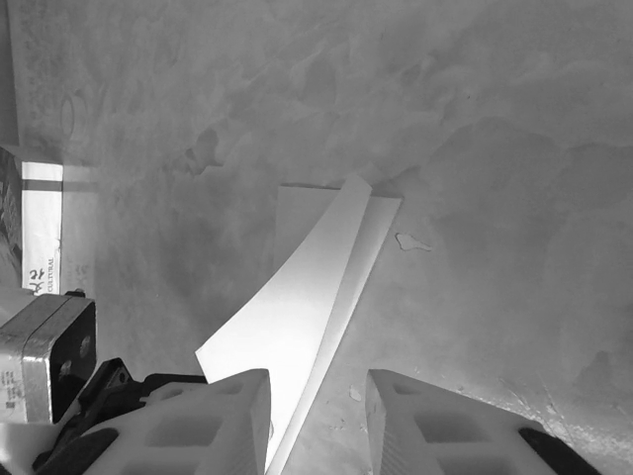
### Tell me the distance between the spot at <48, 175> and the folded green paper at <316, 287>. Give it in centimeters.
41.8

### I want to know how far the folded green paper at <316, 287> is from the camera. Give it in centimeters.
19.3

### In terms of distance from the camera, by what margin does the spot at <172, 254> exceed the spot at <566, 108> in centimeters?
17.3

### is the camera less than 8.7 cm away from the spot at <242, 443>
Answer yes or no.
Yes

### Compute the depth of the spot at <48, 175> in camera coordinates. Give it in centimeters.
45.1

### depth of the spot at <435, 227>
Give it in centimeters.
15.3

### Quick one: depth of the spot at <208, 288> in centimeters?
26.4

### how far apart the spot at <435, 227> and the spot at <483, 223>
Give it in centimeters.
1.8

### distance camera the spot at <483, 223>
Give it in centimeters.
14.1

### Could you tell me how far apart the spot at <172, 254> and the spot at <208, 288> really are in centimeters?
5.2

